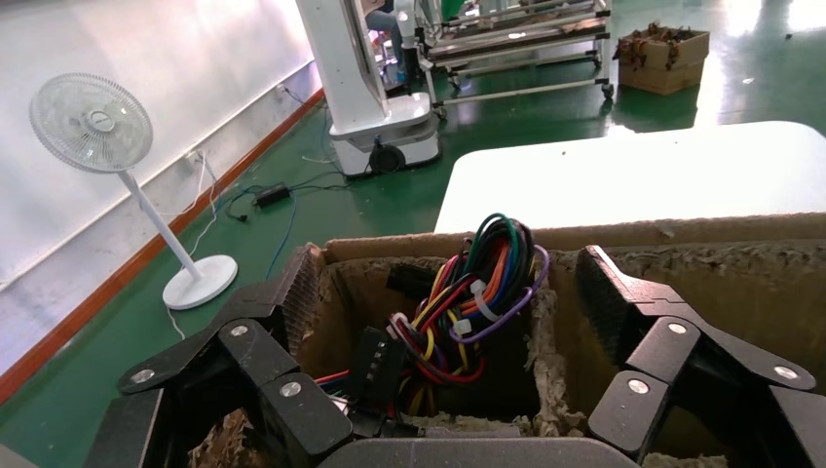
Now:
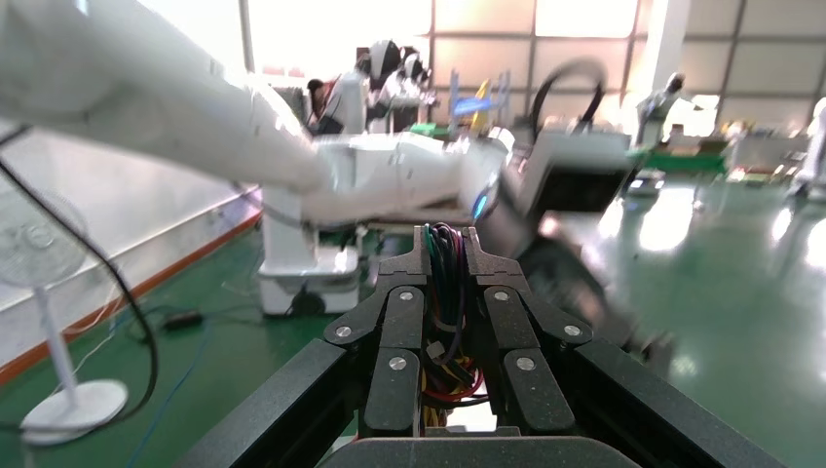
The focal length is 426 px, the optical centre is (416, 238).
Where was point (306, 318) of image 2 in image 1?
[387, 174]
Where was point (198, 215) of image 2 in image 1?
[264, 95]
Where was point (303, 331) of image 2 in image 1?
[386, 186]
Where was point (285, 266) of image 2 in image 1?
[355, 123]
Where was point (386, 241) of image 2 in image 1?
[462, 85]
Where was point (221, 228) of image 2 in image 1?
[291, 105]
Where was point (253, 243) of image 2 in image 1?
[326, 115]
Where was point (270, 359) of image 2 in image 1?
[358, 218]
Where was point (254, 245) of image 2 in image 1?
[326, 117]
